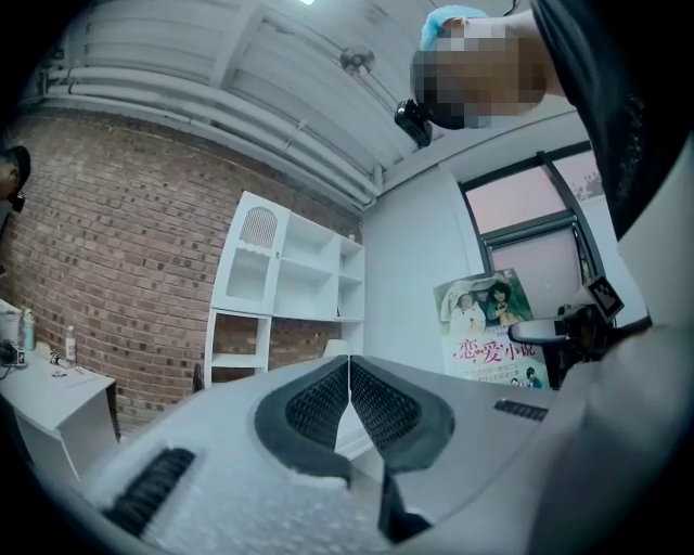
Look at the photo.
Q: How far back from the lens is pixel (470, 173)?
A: About 52.1 inches from the camera.
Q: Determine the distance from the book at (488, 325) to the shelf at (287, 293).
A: Around 44.3 inches, point to point.
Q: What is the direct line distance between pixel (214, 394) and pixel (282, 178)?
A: I'd say 67.4 inches.
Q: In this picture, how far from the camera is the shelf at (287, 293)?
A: The depth is 44.1 inches.
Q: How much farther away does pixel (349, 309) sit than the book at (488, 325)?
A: It's 45.5 inches farther away.
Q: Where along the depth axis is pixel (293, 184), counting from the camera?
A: I'd say 55.7 inches.
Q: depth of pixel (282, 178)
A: Around 52.9 inches.
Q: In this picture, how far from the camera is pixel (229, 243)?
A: It's roughly 27.3 inches from the lens.
